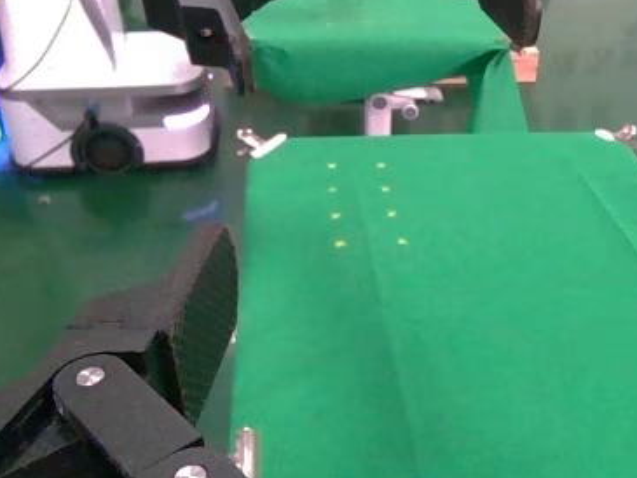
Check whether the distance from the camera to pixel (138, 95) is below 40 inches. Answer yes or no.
no

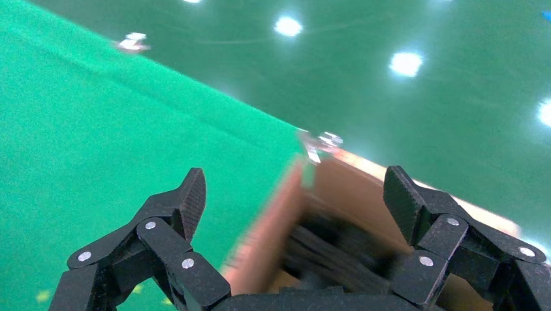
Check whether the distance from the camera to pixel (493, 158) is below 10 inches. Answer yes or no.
no

